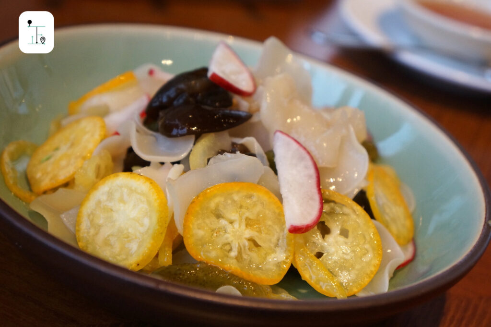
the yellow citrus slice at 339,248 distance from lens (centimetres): 17
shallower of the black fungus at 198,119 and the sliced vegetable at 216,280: sliced vegetable
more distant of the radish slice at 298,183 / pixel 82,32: pixel 82,32
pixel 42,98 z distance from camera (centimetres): 21
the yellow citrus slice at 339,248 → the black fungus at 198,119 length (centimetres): 5
